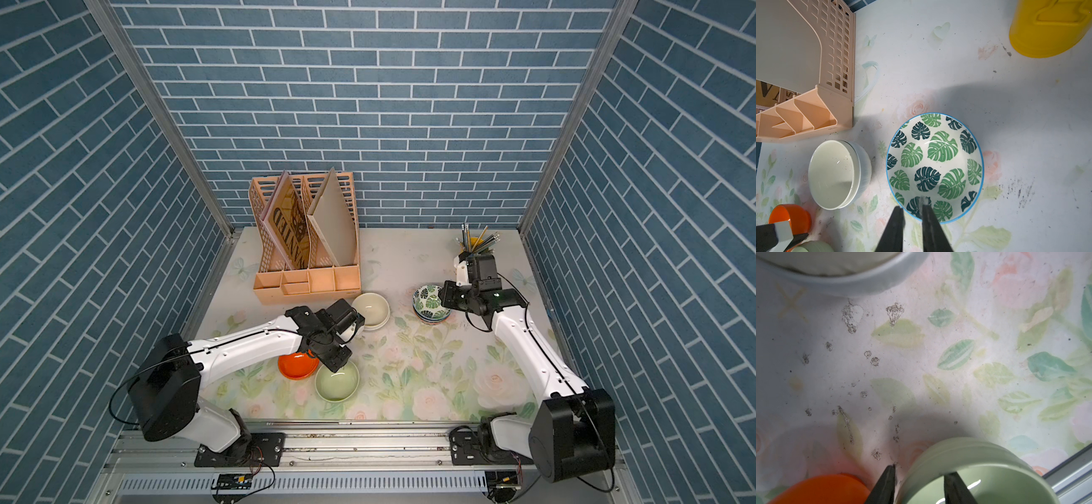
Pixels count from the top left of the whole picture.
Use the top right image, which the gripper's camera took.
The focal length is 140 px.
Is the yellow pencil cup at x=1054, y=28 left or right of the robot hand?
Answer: right
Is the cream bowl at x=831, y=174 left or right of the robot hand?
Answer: left
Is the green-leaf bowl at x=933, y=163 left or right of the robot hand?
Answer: right
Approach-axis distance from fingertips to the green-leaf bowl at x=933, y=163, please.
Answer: 11.5 cm
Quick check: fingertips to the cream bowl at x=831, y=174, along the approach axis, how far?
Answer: 16.3 cm
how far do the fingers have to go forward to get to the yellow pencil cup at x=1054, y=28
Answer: 14.0 cm
